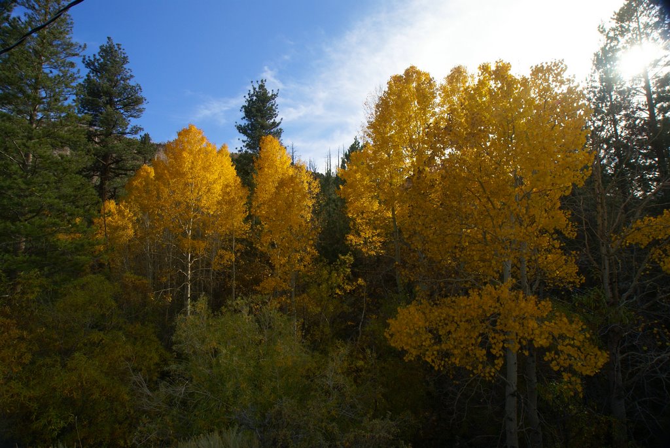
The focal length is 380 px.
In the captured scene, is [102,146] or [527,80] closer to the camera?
[527,80]

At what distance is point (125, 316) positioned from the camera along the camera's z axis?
15.8m

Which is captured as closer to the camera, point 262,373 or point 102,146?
point 262,373

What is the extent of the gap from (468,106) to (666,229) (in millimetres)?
4066

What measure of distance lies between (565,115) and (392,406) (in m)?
8.38

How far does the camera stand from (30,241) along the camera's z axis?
45.3 feet

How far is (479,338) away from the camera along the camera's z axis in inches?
274

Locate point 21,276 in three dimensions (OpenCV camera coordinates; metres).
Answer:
(-10.57, 1.77, 12.68)

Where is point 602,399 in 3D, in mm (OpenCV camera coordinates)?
(6261, 4113, 8773)

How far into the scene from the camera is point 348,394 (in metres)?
8.68

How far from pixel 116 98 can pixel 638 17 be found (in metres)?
24.0

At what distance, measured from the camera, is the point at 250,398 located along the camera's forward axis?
8.71 metres

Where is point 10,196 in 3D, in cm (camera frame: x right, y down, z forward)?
(-1141, -97, 1319)

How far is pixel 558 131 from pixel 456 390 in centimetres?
641

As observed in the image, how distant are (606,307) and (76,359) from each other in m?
14.5

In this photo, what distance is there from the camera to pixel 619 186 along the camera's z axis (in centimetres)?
934

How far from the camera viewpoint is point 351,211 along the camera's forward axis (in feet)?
42.8

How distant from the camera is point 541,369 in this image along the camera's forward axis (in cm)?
936

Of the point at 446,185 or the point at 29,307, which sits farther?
the point at 29,307

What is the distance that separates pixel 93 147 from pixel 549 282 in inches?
815

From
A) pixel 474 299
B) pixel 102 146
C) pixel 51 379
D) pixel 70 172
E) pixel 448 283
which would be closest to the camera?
pixel 474 299

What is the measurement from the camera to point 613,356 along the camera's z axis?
7.47m

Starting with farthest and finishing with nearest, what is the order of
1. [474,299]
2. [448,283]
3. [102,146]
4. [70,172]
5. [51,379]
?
[102,146], [70,172], [51,379], [448,283], [474,299]
